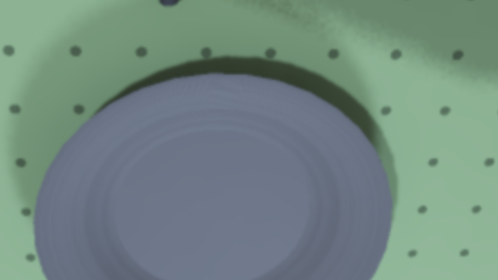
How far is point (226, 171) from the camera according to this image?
1.320 ft

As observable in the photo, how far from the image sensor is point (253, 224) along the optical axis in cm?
42.2

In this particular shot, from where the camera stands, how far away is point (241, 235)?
0.425 meters

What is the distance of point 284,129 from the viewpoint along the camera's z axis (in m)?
0.387

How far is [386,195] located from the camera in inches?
15.64
